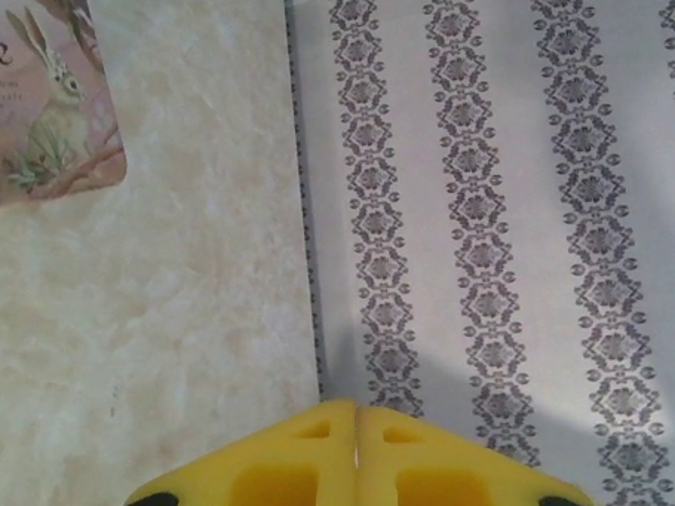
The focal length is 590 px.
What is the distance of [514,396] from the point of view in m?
0.691

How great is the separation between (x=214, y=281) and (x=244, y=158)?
0.487 feet

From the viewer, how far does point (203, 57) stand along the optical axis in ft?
1.905

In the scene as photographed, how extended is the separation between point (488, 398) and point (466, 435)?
0.054m

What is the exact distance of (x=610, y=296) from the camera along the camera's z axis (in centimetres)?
65.0

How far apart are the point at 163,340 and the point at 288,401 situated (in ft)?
0.684

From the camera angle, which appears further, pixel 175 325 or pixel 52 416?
pixel 175 325

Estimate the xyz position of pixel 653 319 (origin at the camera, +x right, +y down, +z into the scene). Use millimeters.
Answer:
(347, 73, 632)

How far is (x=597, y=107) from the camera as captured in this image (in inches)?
25.96

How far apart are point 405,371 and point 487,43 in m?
0.425

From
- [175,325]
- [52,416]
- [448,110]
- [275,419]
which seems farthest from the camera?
[448,110]

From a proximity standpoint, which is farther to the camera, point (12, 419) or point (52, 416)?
point (52, 416)

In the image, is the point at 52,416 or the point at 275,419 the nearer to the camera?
the point at 52,416

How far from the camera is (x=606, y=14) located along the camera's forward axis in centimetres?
65.6

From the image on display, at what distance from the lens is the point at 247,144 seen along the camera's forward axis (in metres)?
0.633

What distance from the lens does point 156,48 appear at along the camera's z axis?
0.514m

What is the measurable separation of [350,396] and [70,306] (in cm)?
44.5

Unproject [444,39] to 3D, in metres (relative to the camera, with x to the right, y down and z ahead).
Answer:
(0.139, -0.276, 0.737)

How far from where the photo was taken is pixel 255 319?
611 millimetres

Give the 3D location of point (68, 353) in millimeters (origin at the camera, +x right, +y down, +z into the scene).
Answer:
(-180, 67, 398)

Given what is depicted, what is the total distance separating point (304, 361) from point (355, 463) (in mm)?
633

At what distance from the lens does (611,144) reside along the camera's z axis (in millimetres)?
652

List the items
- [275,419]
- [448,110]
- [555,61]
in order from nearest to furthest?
1. [275,419]
2. [555,61]
3. [448,110]
